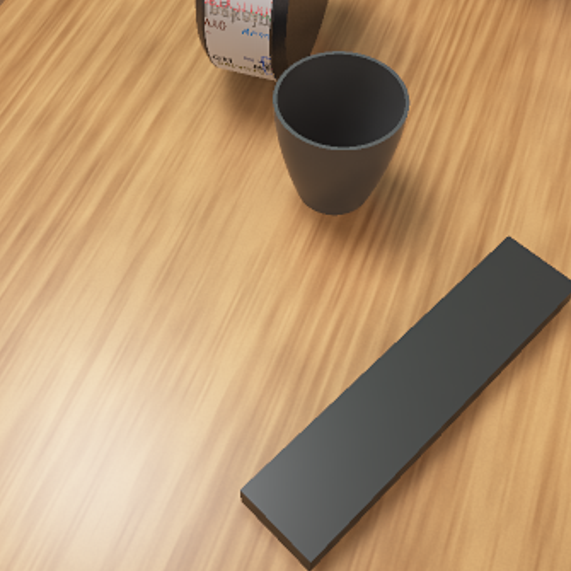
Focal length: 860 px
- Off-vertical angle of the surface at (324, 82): 7°
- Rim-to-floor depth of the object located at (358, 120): 4.4 cm
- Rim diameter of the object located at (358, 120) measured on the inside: 4.3 cm
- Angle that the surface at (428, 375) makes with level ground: 0°
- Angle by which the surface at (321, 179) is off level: 80°
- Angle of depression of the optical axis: 58°
